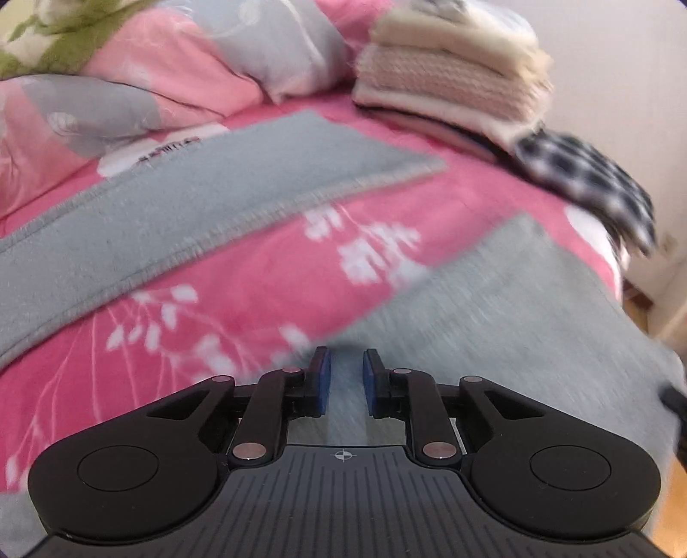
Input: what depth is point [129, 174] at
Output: 28.8 cm
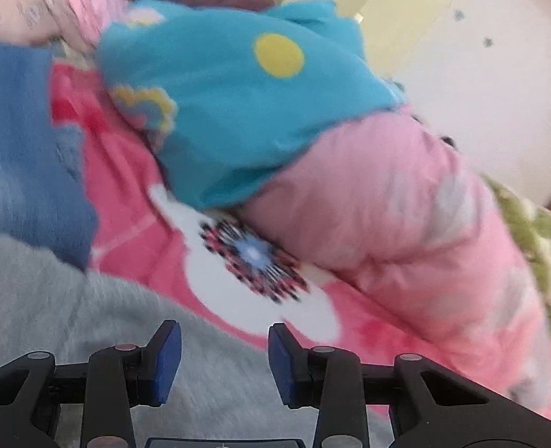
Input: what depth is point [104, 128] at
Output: 37.4 cm
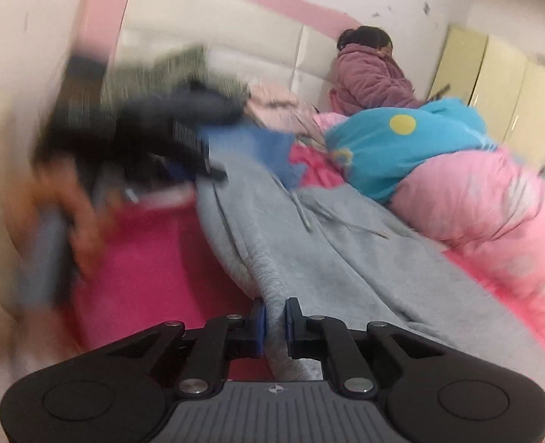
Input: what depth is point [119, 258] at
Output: 21.5 cm
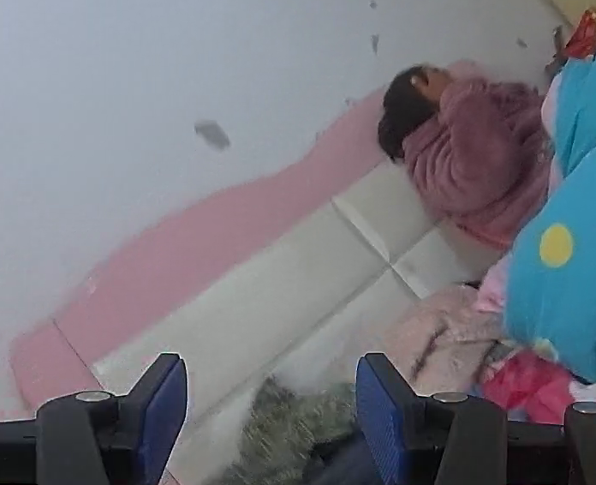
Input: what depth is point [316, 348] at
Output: 125.0 cm
